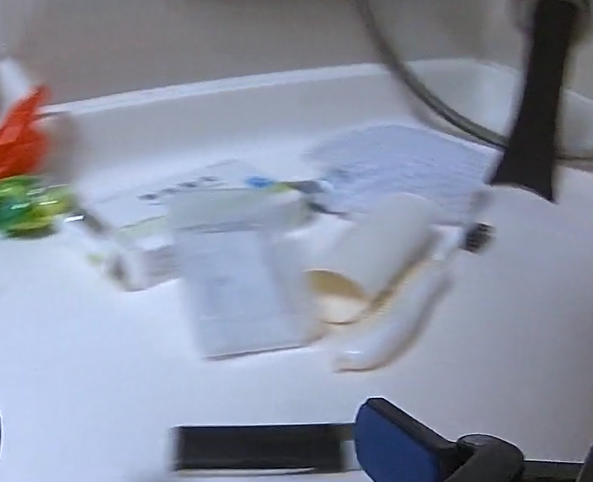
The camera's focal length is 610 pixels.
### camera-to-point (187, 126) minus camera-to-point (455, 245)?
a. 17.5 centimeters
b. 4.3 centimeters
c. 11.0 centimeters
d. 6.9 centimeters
d

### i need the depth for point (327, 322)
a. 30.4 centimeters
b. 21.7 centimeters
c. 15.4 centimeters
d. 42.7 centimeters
a

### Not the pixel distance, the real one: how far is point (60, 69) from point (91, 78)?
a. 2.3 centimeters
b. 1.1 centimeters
a

